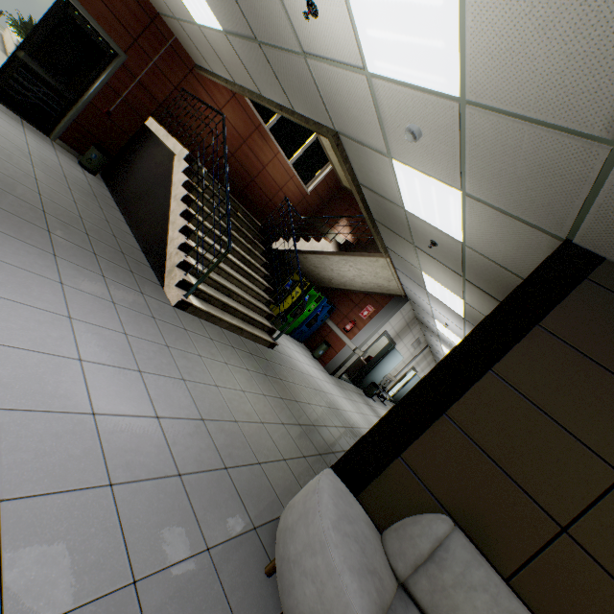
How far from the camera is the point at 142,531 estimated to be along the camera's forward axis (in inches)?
65.6

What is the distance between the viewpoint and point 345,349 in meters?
9.38

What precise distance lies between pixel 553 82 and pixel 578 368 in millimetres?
1847

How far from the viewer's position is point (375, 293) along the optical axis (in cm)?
949

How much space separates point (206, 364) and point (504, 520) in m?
3.16

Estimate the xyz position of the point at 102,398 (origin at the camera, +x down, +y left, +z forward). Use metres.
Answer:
(0.64, 1.44, 2.16)

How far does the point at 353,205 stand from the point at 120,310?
31.3 feet

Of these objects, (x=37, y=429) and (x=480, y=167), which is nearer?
(x=37, y=429)

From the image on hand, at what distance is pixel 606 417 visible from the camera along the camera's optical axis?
2.04m

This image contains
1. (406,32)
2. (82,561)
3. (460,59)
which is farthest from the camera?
(406,32)

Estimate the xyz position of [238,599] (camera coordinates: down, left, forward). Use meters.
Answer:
(1.69, 0.40, 1.78)

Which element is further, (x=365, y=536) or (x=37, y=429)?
(x=365, y=536)

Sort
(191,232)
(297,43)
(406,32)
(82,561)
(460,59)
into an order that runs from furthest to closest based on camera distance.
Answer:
1. (191,232)
2. (297,43)
3. (406,32)
4. (460,59)
5. (82,561)

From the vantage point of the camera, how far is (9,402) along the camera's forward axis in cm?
166

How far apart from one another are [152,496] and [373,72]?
363 cm

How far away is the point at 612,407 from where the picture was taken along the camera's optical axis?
2.05 m

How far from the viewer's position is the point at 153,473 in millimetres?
2004

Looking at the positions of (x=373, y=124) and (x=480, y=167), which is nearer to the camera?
(x=480, y=167)

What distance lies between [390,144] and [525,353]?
247cm

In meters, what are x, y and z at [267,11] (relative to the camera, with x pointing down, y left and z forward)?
(-3.06, 0.41, 3.18)

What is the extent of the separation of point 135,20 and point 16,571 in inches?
329

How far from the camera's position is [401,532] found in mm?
2158

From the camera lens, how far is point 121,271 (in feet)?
13.0
